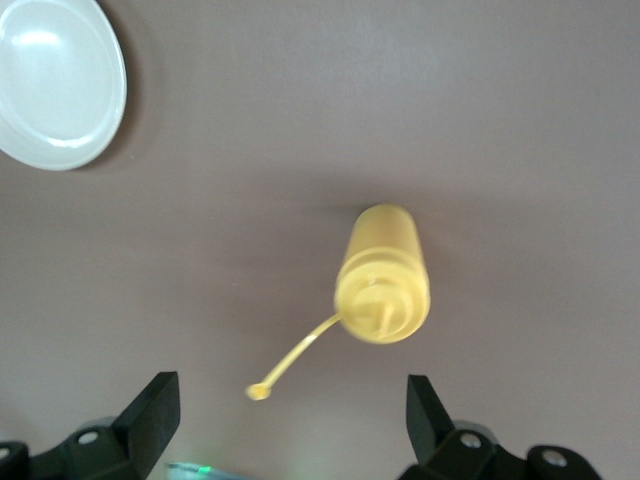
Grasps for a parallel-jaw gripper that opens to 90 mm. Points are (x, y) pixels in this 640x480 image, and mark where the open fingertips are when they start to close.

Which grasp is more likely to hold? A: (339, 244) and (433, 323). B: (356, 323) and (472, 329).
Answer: A

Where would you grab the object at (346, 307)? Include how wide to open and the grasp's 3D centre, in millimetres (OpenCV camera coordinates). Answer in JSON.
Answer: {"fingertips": [[324, 286], [440, 291]], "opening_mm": 81, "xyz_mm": [41, 33, 273]}

